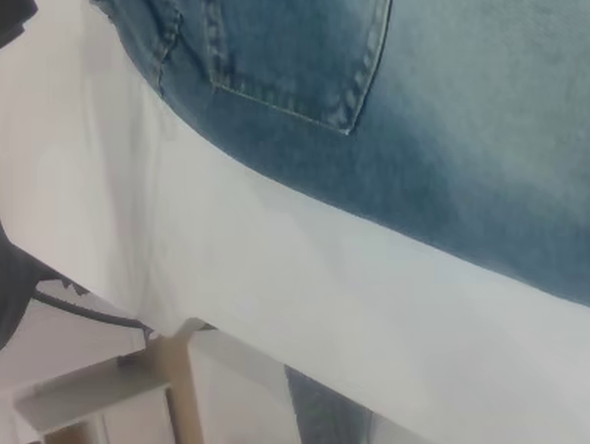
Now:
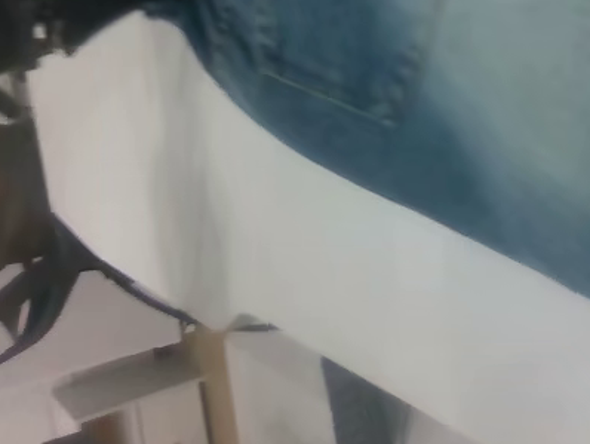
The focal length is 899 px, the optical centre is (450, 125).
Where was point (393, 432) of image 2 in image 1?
[359, 433]
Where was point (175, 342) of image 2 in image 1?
[139, 349]
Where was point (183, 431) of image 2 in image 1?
[150, 438]
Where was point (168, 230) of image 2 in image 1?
[115, 240]
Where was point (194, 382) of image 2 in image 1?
[161, 388]
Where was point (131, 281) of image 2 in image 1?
[85, 291]
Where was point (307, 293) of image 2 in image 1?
[255, 299]
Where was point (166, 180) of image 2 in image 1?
[111, 188]
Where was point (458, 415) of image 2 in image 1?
[407, 416]
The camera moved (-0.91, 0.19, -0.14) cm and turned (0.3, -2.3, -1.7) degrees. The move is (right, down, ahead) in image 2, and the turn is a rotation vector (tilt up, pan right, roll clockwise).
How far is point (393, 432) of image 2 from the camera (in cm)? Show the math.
Match in image 1: (359, 433)
Lens distortion: small
Corrected for the turn = (359, 433) rotated by (-0.3, 2.3, 1.7) degrees = (386, 435)
Shift in x = 386 - 393 = -7 px, too small to triangulate
Depth: about 111.5 cm
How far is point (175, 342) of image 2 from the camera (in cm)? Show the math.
Match in image 1: (139, 349)
Lens distortion: small
Corrected for the turn = (139, 349) rotated by (-0.3, 2.3, 1.7) degrees = (172, 342)
Shift in x = 172 - 175 = -3 px, too small to triangulate
Depth: about 328.5 cm
